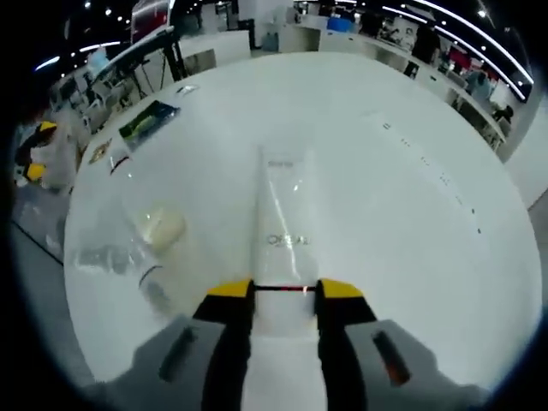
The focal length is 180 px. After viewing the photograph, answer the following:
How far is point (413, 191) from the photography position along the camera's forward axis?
6.82 inches

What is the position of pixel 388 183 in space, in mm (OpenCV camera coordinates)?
(119, -20, 178)

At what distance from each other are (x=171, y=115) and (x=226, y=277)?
296 mm

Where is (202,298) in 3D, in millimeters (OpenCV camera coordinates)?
(-64, 77, 117)

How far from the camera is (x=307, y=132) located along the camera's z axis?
0.217 meters

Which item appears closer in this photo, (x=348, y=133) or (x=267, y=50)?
(x=348, y=133)

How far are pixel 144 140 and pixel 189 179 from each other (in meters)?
0.159

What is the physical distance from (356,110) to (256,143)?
0.607 feet

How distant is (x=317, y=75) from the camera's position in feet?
1.114

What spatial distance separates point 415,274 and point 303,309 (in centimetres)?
11.2

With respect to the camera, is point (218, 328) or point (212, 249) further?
point (212, 249)

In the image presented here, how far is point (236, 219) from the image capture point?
0.506ft

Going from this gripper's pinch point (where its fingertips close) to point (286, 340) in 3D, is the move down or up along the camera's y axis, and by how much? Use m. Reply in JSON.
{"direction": "down", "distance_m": 0.047}

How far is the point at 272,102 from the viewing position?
0.855 ft

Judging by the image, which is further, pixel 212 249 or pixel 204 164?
pixel 204 164

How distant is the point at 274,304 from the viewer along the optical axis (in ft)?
0.378

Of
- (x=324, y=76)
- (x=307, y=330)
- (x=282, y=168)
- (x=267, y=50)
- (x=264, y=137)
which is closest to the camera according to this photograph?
(x=307, y=330)

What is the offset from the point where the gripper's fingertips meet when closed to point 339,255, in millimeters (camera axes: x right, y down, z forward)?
(35, -10, 11)

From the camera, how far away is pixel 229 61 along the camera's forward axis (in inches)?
55.55

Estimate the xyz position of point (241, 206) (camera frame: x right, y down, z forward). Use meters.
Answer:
(-0.038, 0.005, 0.161)

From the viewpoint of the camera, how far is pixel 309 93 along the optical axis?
0.920ft

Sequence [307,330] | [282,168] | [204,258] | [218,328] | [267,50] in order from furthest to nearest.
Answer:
[267,50]
[282,168]
[204,258]
[307,330]
[218,328]

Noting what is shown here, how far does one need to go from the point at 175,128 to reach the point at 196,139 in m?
0.067

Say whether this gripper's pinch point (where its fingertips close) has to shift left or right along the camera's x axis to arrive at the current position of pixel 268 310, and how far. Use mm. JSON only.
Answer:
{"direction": "left", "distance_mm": 22}

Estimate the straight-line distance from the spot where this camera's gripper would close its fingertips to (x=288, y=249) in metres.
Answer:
0.021

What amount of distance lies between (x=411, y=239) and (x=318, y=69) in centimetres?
44.3

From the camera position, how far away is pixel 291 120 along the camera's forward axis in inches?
9.13
